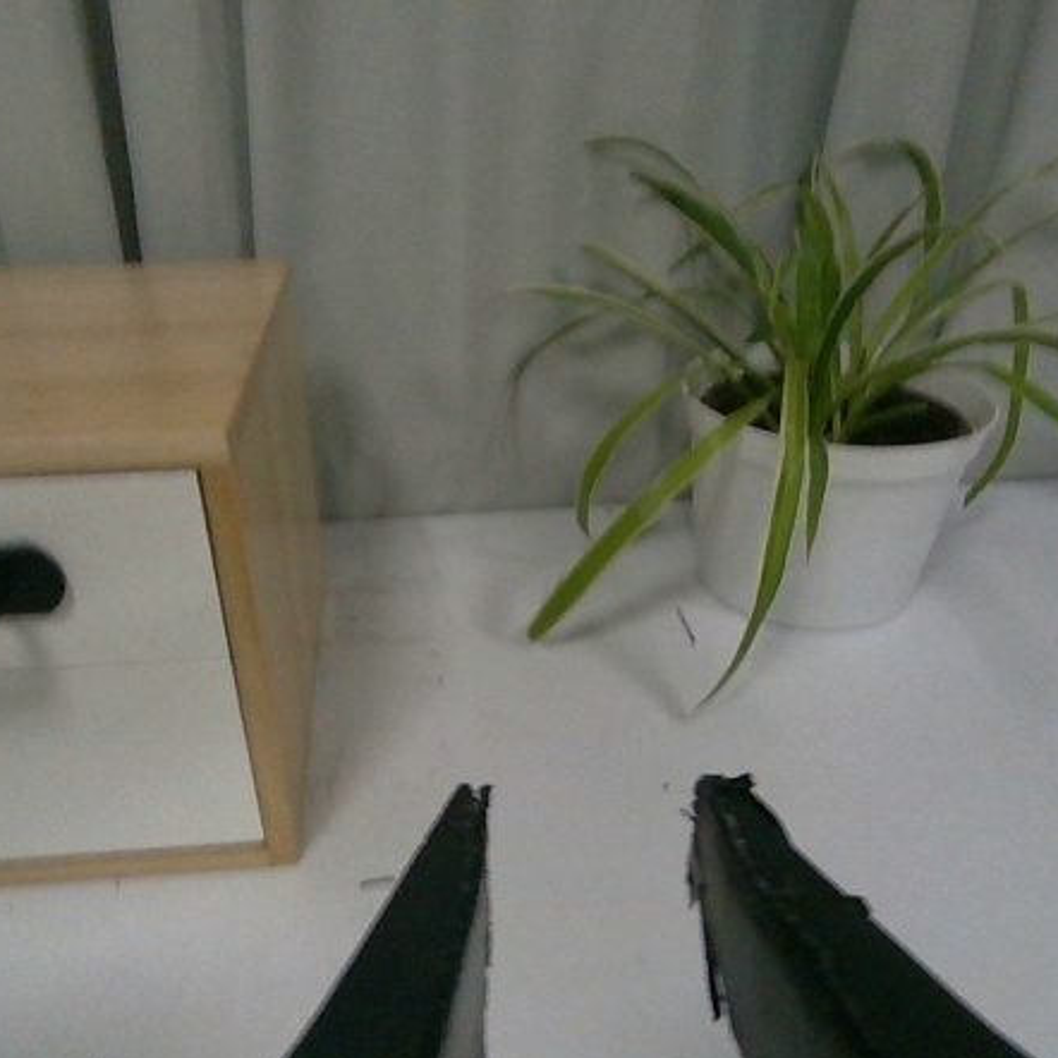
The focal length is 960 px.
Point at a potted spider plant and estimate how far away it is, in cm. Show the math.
Position in the image: (838, 384)
Edge pixels: (862, 144), (862, 623)
Size in pixels = 623 − 144 = 479 px
Actual size ≈ 28.6 cm
Distance from the camera = focal length × actual size / size in pixels = 960 × 28.6 / 479 = 57.3 cm
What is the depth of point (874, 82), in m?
0.542
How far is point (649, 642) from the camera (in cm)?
58.3
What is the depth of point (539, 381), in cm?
65.4
